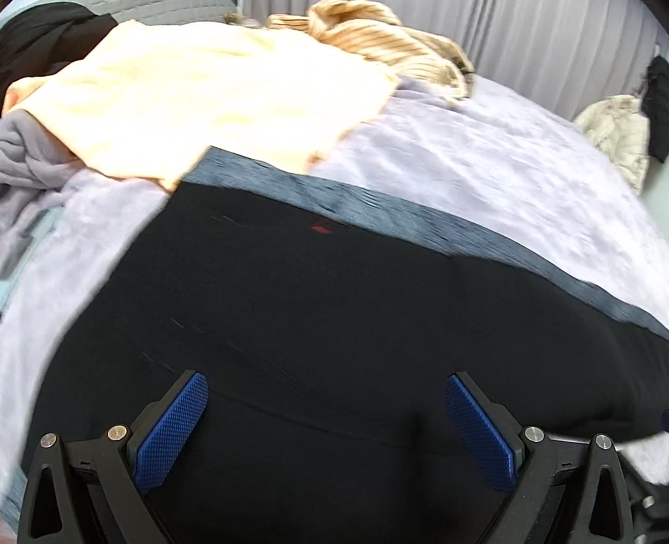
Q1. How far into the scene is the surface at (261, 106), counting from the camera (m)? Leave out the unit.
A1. 0.321

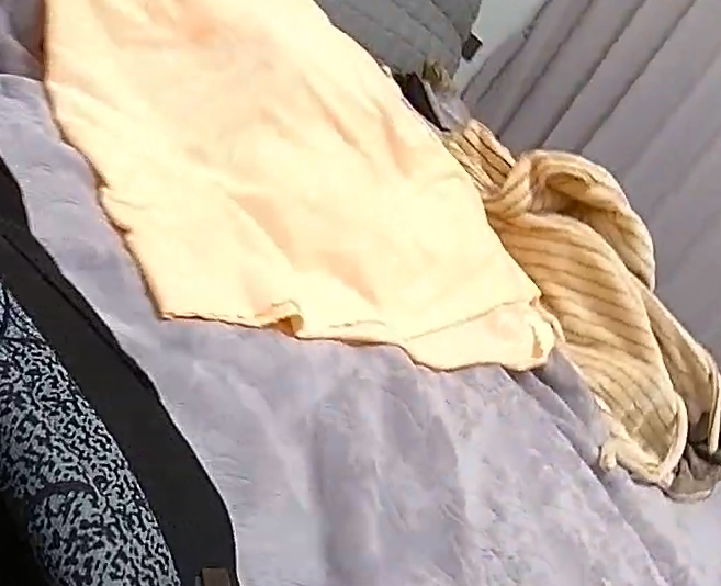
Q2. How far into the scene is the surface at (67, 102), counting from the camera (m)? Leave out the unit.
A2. 0.463

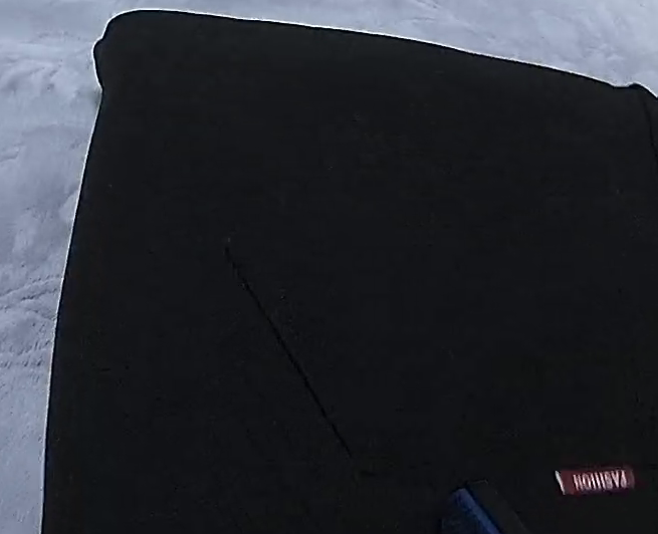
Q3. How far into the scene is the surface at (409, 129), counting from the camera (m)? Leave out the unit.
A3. 0.165

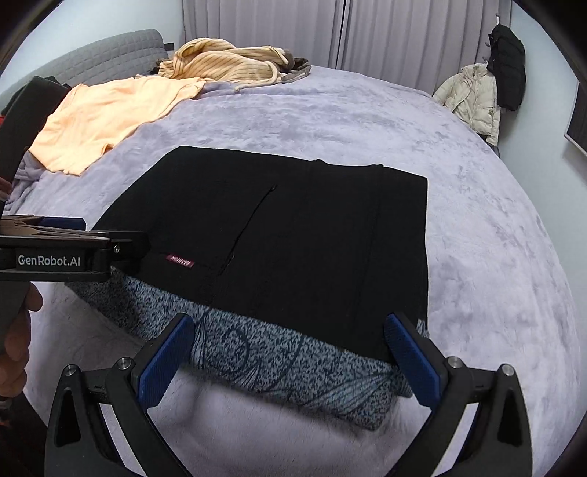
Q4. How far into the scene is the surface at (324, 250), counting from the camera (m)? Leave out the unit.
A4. 0.132

